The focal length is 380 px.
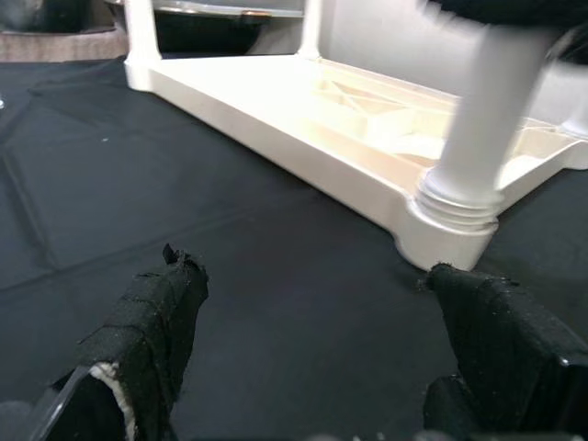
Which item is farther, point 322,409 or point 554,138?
point 554,138

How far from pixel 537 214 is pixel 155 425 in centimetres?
32.5

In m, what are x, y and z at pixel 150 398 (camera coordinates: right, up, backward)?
(-0.027, -0.032, -0.068)

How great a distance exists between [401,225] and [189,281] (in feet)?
0.60

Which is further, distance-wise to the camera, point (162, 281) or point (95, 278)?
point (95, 278)

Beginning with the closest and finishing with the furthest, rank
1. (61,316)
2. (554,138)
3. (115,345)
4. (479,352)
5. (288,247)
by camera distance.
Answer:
1. (115,345)
2. (479,352)
3. (61,316)
4. (288,247)
5. (554,138)

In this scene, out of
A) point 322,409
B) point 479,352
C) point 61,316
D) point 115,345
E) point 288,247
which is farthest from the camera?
point 288,247

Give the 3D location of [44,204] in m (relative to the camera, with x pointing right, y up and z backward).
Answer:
(-0.163, 0.011, -0.239)

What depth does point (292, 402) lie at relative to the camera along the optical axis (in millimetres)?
143

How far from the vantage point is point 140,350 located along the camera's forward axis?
0.06 metres

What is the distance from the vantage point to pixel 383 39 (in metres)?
0.72

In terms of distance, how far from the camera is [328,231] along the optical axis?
0.809 ft

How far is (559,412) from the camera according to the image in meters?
0.06

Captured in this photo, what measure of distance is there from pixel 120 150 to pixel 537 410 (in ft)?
1.10

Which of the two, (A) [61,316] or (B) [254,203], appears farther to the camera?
(B) [254,203]

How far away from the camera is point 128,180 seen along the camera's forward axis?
27.9 centimetres

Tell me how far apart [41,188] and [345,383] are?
23.7cm

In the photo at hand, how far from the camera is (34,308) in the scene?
0.555 ft

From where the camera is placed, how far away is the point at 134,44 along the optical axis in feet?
1.53

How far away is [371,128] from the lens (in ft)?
1.32

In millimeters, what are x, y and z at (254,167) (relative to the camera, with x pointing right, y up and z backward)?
(-38, 45, -318)

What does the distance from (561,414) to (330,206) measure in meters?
0.22

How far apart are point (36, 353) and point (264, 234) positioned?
0.423 feet
